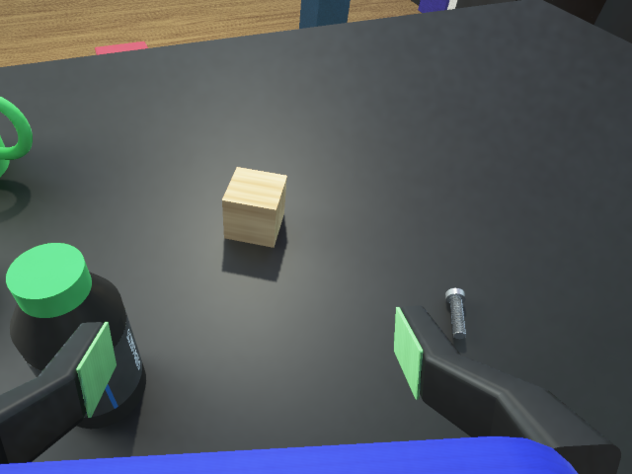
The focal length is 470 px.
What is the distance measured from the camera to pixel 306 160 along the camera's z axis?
0.425 m

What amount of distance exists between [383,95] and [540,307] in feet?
0.943

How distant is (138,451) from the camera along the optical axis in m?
0.238

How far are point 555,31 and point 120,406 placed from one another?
738 millimetres

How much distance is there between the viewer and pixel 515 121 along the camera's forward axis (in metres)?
0.506

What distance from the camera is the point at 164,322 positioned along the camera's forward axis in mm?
293

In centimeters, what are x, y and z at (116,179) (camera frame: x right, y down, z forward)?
(-16.8, -4.9, 38.2)

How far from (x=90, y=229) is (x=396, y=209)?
9.49 inches

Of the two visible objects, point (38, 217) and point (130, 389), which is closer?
point (130, 389)

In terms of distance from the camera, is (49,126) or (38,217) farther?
(49,126)

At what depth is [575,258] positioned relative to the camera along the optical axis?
14.68 inches

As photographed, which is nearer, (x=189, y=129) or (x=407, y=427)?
(x=407, y=427)

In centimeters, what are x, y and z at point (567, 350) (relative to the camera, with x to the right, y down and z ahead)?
(16.1, 7.3, 31.3)

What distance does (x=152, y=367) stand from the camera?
0.271 m

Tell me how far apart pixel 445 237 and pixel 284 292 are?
139 millimetres

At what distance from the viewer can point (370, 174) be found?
421mm

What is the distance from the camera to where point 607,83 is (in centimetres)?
58.9
